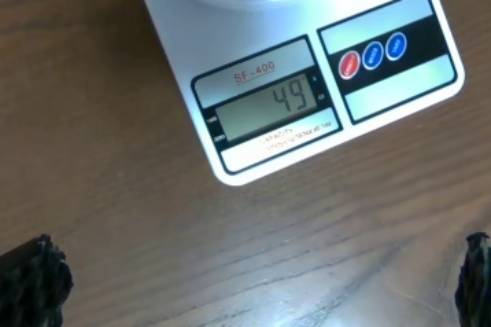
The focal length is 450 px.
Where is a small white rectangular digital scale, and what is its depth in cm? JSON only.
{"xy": [307, 65], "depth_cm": 24.5}
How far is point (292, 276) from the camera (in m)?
0.26
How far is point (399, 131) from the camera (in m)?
0.27
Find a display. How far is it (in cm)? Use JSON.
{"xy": [280, 100], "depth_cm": 24.3}
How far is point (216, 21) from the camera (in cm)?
24.0
